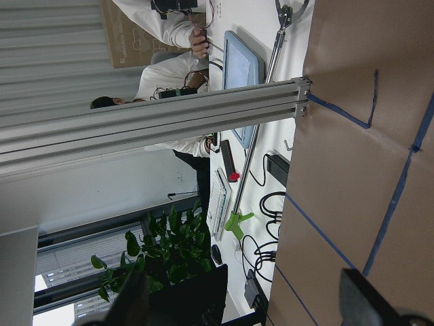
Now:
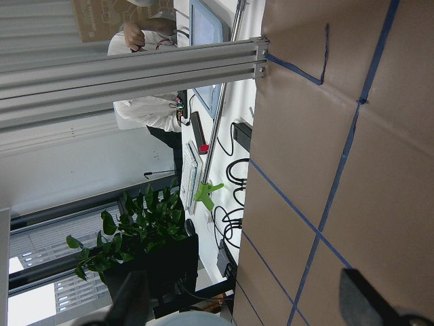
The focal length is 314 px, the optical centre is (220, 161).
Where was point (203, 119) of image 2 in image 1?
[233, 147]
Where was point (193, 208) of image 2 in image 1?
[220, 235]
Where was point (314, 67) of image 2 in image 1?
[361, 111]
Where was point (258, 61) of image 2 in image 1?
[299, 101]
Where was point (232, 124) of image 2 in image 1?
[266, 156]
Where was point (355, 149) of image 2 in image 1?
[407, 196]
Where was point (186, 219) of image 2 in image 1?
[212, 244]
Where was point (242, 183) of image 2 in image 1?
[275, 216]
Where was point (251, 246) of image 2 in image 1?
[284, 282]
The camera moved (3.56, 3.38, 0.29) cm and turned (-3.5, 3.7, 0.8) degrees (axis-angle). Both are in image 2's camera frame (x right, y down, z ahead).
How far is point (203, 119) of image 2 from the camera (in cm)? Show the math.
Match in image 1: (233, 147)
Lens distortion: small
With the camera's turn undone = (233, 147) rotated by (3.5, -3.7, -0.8) degrees = (212, 128)
Shift in x = 212 − 203 = 9 px, too small to triangulate
Depth by eye ≈ 110.8 cm
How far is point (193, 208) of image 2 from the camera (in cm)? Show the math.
Match in image 1: (220, 235)
Lens distortion: small
With the camera's turn undone = (220, 235) rotated by (3.5, -3.7, -0.8) degrees = (201, 215)
Shift in x = 201 − 193 = 8 px, too small to triangulate
Depth by eye ≈ 147.7 cm
